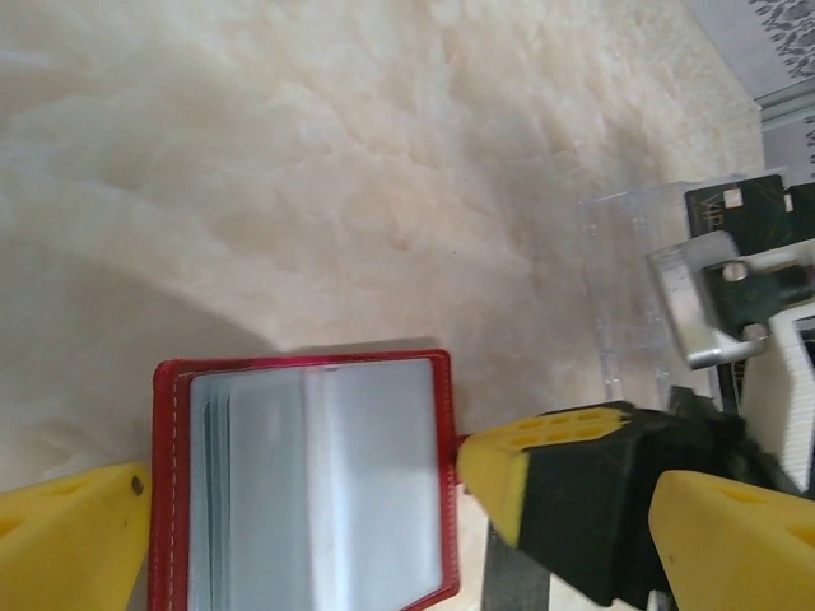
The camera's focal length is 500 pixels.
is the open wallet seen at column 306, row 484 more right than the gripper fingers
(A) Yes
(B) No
(B)
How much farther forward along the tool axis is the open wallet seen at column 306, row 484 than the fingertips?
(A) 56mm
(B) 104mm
(A)
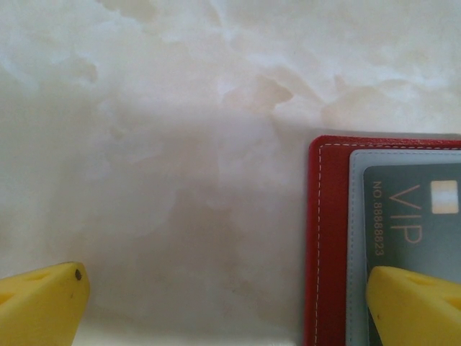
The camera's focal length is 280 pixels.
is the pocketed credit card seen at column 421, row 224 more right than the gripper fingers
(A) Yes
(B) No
(A)
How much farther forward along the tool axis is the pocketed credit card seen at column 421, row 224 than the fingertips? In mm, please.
7mm
